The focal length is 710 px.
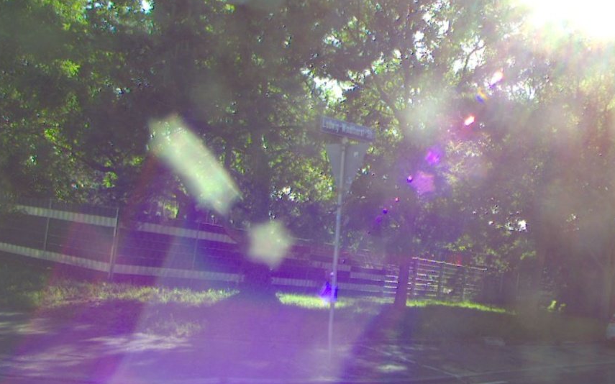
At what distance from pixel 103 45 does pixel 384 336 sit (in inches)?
273

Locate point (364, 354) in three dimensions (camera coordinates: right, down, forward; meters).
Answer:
(0.90, 2.45, 10.95)

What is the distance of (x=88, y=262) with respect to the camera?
16.9m

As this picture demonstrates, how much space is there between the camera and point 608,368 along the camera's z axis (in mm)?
15065

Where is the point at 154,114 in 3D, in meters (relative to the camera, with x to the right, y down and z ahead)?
(-2.45, -1.18, 11.77)

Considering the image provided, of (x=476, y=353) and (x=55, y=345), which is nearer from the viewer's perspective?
(x=55, y=345)

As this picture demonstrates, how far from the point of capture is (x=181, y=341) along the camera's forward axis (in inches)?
378

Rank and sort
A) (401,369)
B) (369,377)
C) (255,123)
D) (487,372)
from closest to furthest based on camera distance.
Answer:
(369,377), (401,369), (487,372), (255,123)

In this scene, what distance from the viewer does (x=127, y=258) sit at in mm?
16654

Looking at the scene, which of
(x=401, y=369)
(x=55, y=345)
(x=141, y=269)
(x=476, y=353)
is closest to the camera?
(x=55, y=345)

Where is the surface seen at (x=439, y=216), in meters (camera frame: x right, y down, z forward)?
(3.39, 0.62, 17.96)

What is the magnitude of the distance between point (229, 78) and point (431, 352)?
568 centimetres

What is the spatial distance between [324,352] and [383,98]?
7.83 metres

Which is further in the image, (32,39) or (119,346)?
(32,39)

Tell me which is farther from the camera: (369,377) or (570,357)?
(570,357)

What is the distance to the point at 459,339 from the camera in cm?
1441

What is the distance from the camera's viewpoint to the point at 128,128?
39.9 feet

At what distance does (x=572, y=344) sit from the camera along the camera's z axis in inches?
734

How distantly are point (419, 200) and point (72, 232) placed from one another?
8.88 m

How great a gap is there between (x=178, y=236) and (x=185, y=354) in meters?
9.27

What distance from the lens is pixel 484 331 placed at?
1595cm

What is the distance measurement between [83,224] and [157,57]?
5868 millimetres

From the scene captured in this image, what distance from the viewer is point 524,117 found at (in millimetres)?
15159
